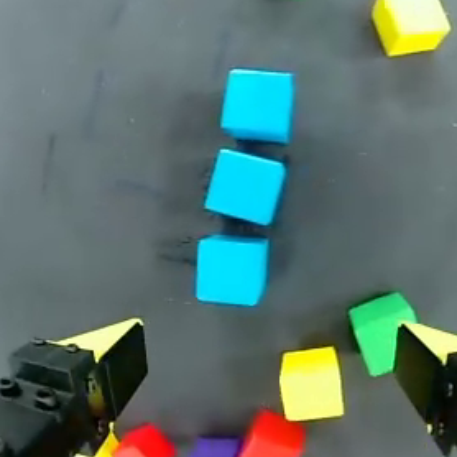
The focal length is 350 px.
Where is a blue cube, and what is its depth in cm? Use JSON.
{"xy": [258, 97], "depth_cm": 16.2}
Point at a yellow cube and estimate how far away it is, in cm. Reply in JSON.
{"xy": [309, 377], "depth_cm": 15.8}
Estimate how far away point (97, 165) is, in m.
0.202
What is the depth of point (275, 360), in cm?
18.9
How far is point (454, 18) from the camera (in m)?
0.176
